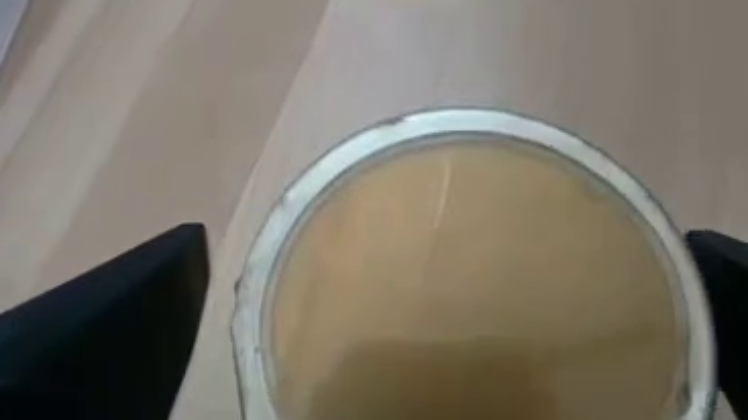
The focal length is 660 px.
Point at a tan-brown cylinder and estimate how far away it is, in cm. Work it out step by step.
Location: (465, 312)
Endpoints: (237, 306), (708, 306)
Apparent size = 708 − 237 = 471 px
Real size ≈ 5.8 cm
Distance = focal length × real size ÷ apparent size = 660 × 5.8 ÷ 471 = 8.1 cm
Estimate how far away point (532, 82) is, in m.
0.217
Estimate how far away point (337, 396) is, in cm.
8.1
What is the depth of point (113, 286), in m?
0.081
